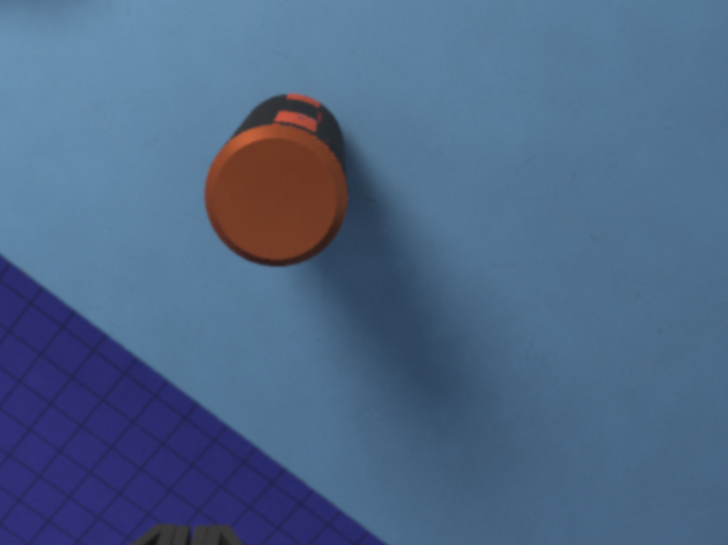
The distance between the lens and the can at x=279, y=183 is 33.2 cm.
In this image, the depth of the point at x=160, y=410 is roughly 117.3 cm.
A straight line from the point at x=70, y=495 to the can at x=279, y=183 would be 100.3 cm long.
The camera sees the point at x=127, y=231 at a depth of 47.1 cm.
For the point at x=251, y=12 versus the point at x=577, y=461, closer to the camera is the point at x=251, y=12.
Looking at the point at x=70, y=495 and the point at x=707, y=415, what sits nearer the lens is the point at x=707, y=415.
The depth of the point at x=158, y=65 is 44.9 cm.
Between the point at x=707, y=415 and the point at x=251, y=12, the distance is 32.5 cm.
